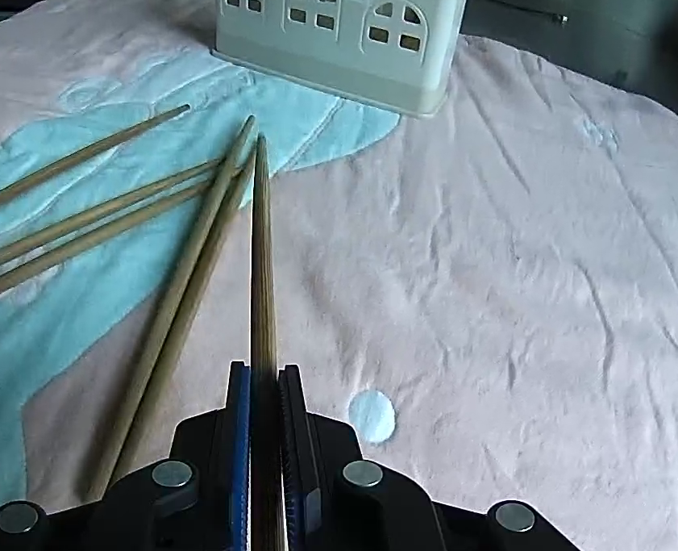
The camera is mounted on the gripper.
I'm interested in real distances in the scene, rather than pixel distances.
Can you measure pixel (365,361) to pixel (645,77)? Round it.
approx 70 centimetres

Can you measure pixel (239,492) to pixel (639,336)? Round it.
approx 24 centimetres

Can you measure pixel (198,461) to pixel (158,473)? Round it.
approx 1 centimetre

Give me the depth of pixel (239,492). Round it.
Around 7 centimetres.

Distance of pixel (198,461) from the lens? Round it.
Estimated at 8 centimetres.

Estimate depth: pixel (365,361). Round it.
20 centimetres, roughly.

